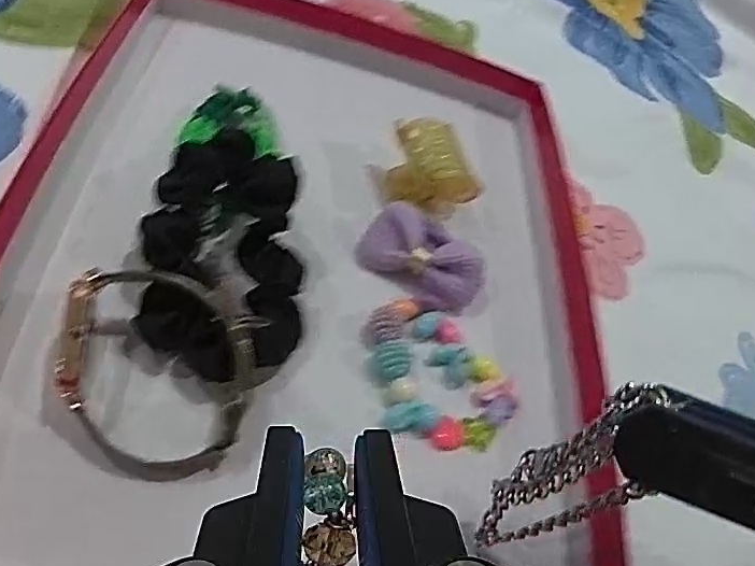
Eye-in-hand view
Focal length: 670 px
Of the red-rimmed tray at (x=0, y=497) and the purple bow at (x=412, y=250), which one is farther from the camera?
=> purple bow
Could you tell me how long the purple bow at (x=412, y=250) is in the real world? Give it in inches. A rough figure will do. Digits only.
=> 2
